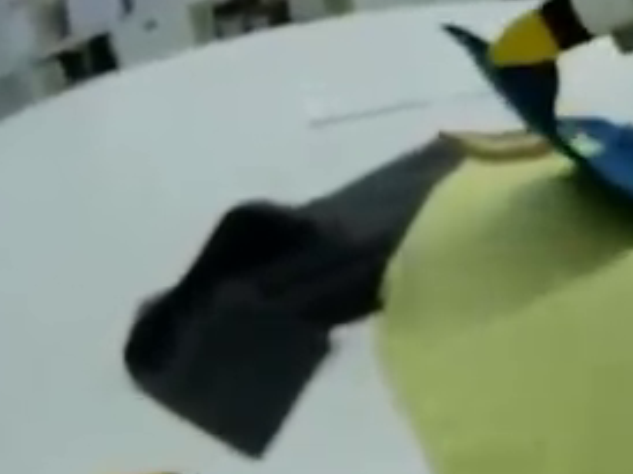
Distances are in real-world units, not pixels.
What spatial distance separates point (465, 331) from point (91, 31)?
244.2 centimetres

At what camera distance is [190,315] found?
299mm

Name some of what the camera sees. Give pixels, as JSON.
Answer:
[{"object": "white desk", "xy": [1, 334]}]

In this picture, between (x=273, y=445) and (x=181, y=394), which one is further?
(x=181, y=394)

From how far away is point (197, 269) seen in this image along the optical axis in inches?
12.26

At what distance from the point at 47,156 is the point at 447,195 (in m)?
0.62

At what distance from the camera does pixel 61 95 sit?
1.01 metres

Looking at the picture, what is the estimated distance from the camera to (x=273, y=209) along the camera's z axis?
1.128ft

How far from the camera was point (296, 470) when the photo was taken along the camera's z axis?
0.714ft

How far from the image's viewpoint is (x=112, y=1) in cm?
203.5

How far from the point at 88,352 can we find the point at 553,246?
331mm

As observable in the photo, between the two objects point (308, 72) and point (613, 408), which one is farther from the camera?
point (308, 72)

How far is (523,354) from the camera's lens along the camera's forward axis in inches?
9.44

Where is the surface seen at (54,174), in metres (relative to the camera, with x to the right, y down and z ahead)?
(-0.368, -0.088, 0.605)

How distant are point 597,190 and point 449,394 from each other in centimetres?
22.6

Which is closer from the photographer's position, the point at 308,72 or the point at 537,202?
the point at 537,202

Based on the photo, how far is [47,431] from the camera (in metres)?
0.26

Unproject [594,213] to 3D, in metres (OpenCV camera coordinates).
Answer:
(0.204, -0.020, 0.323)
